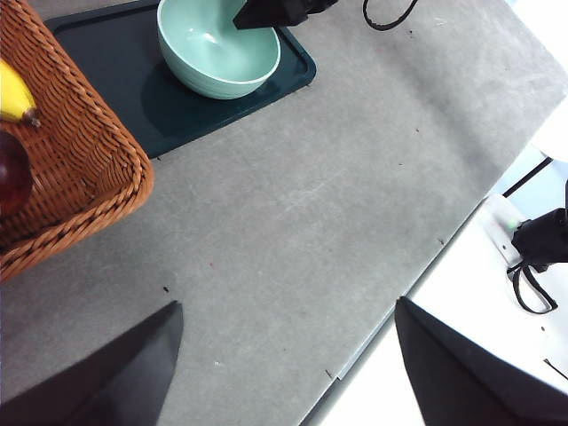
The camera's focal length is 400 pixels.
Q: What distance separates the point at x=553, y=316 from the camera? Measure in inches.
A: 20.3
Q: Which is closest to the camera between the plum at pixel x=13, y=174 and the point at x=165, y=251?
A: plum at pixel x=13, y=174
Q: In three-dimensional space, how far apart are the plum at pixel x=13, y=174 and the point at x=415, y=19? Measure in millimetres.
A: 634
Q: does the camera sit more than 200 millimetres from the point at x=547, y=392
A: No
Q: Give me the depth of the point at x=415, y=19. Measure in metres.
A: 0.670
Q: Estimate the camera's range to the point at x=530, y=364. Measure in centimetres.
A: 46.7
